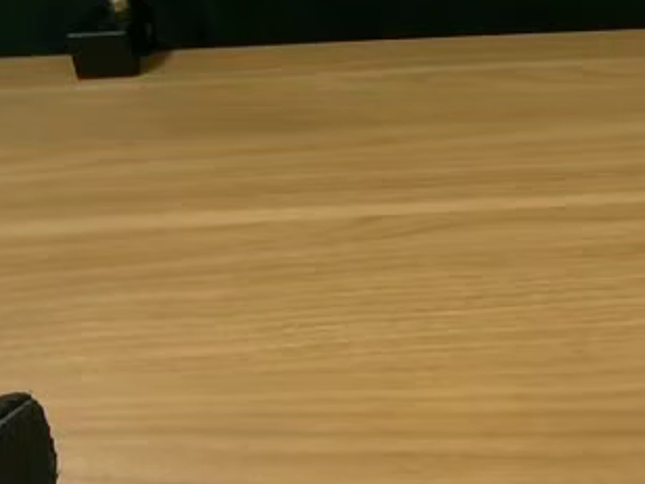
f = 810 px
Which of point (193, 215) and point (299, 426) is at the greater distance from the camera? point (193, 215)
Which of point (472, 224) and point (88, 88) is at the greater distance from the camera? point (88, 88)
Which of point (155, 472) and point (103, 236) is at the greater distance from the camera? point (103, 236)
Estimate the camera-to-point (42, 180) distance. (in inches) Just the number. 19.2
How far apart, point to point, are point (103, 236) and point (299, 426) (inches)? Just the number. 6.8
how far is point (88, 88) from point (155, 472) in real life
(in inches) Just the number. 13.9
